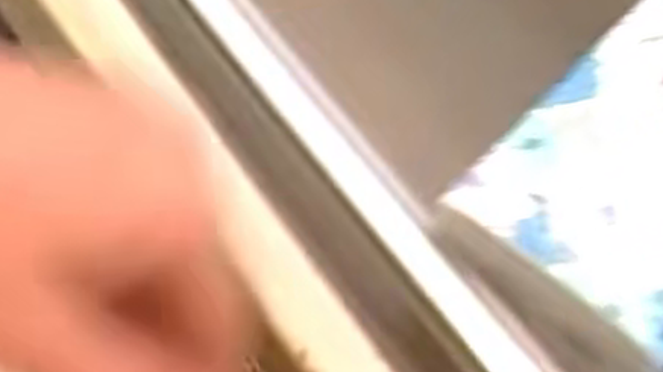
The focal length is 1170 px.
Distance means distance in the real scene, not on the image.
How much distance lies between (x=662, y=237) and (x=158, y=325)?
170mm

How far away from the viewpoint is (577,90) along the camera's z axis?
39.4cm

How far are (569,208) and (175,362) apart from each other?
14.8 cm

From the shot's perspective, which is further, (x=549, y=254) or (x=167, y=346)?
(x=549, y=254)

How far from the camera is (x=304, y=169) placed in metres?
0.427

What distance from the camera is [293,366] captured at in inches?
16.54

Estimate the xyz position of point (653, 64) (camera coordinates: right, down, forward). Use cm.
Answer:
(10.9, -4.1, 39.4)

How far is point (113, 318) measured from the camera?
26.6 centimetres

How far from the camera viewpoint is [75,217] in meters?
0.252

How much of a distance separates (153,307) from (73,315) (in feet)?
0.060

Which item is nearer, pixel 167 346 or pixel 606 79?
pixel 167 346

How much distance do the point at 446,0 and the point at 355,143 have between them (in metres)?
0.133

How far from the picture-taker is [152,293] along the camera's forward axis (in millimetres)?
267

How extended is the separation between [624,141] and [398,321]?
102 mm

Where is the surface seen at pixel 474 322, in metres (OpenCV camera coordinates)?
(0.048, 0.046, 0.397)

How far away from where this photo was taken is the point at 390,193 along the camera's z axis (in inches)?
16.07

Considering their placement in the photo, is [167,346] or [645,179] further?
[645,179]

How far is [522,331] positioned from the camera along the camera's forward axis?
38.6cm

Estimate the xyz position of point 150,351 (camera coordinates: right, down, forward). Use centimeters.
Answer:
(-4.2, 3.8, 27.3)

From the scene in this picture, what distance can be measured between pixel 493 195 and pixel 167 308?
140 millimetres

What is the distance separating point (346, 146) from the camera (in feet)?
1.369
